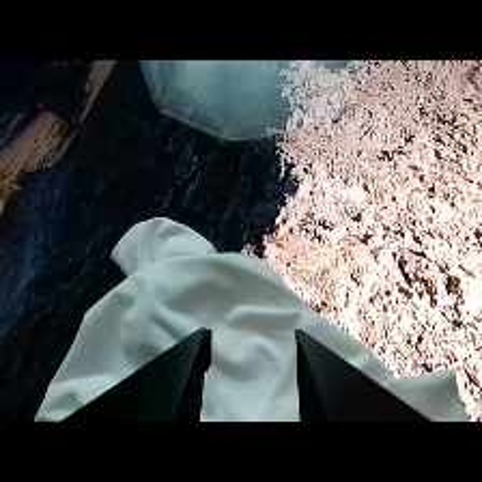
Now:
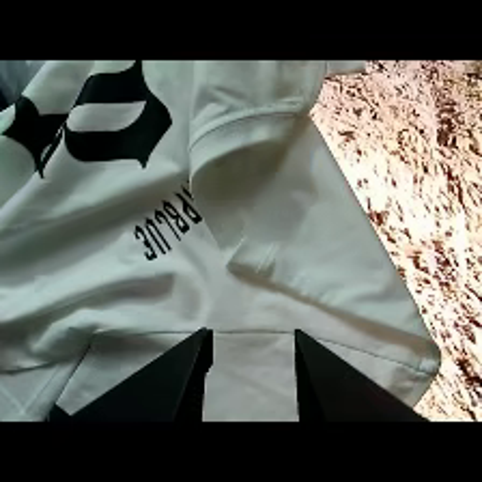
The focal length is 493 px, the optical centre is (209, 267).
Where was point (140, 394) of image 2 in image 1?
on the gripper
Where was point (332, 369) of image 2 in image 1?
on the gripper
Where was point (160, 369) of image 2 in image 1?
on the gripper
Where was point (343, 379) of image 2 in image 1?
on the gripper
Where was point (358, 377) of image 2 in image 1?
on the gripper
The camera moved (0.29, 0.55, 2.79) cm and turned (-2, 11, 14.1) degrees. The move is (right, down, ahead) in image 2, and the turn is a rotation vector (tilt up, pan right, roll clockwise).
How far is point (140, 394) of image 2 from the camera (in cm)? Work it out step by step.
Same point in image 1: it moves with the camera, so can't triangulate
Depth by eye ≈ 11.4 cm
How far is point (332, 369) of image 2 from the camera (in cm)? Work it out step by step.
Same point in image 1: it moves with the camera, so can't triangulate
Depth by eye ≈ 13.0 cm
